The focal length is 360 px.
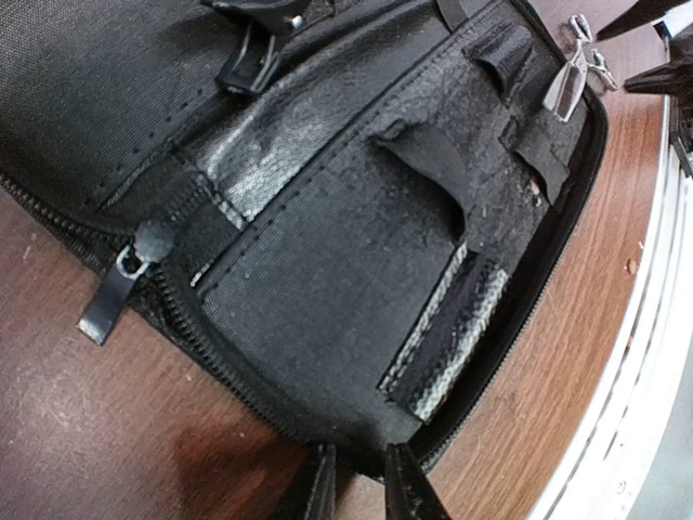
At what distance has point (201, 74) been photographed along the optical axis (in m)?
0.080

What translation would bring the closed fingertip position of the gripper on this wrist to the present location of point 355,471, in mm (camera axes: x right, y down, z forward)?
(-1, 9, 8)

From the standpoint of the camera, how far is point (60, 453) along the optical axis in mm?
68

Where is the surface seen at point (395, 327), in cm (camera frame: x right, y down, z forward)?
(1.1, 1.6, 10.3)

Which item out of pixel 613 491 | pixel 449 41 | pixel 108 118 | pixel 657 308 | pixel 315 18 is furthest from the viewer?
pixel 657 308

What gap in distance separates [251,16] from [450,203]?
0.265 feet

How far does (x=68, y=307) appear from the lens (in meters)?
0.074

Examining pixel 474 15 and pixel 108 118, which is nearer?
pixel 108 118

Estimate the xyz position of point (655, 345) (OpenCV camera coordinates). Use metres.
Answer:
(0.208, 0.051, 0.190)

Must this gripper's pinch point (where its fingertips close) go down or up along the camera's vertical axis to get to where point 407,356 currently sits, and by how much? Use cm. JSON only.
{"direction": "up", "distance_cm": 2.8}

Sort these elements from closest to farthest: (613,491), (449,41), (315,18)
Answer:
(315,18) < (449,41) < (613,491)

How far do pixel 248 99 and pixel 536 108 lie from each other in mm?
122

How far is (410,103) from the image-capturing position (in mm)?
109

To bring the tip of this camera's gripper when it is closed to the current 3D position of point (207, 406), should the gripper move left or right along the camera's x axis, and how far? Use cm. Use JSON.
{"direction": "left", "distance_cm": 4.1}

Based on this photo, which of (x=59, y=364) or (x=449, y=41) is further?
(x=449, y=41)

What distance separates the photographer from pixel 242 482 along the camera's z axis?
88mm

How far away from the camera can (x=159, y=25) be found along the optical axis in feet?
0.239

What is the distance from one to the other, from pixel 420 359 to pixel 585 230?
12.0cm

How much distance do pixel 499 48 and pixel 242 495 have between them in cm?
19.3

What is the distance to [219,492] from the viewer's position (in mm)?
85

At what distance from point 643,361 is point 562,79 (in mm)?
179

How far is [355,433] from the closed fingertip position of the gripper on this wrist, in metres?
0.008

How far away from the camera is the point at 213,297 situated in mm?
82

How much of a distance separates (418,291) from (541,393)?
0.083 meters

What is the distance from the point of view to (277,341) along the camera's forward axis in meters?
0.089

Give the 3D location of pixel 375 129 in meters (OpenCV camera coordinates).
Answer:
(0.006, -0.042, 0.102)

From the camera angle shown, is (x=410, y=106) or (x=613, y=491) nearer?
(x=410, y=106)
